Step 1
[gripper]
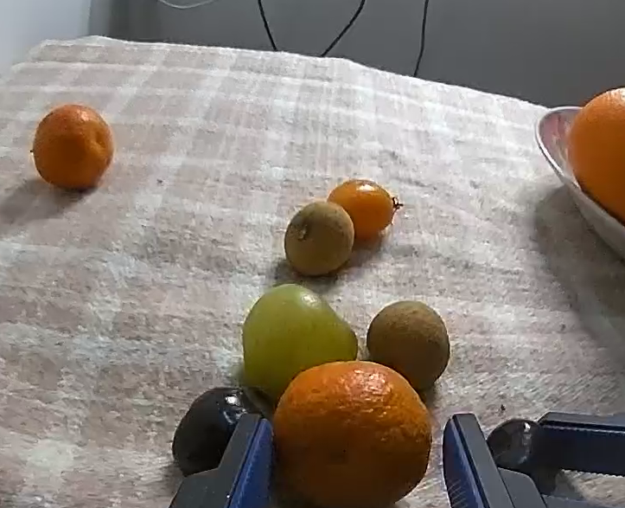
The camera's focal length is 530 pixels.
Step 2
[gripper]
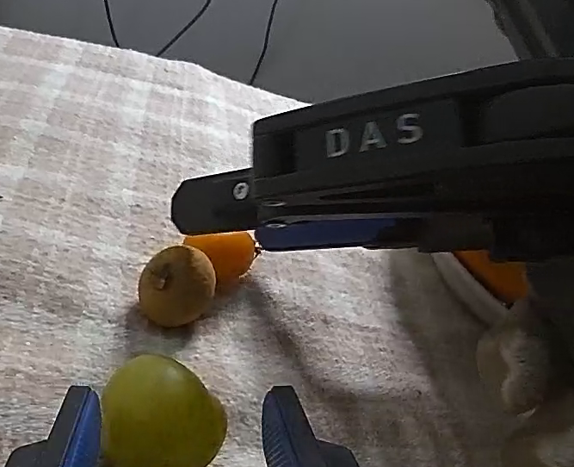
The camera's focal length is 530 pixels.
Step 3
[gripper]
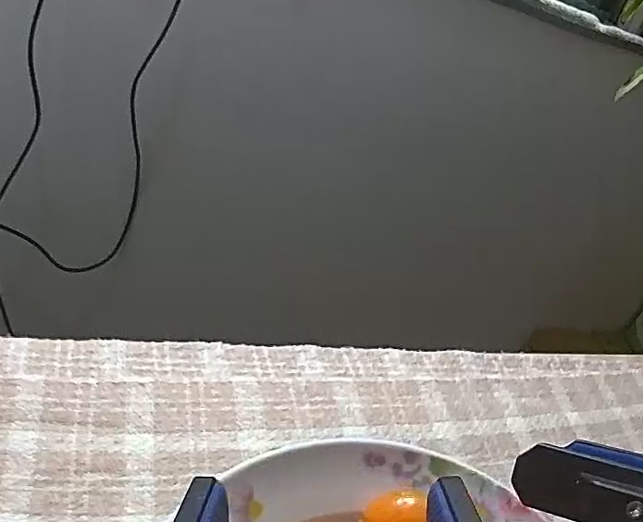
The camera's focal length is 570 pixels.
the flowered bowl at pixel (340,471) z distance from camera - 0.198 metres.
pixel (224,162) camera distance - 0.512 metres.
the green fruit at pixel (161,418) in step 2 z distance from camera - 0.118 metres.
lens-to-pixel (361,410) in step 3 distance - 0.263 metres.
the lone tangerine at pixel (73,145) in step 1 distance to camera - 0.206 metres.
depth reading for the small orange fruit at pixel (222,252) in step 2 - 0.195 metres.
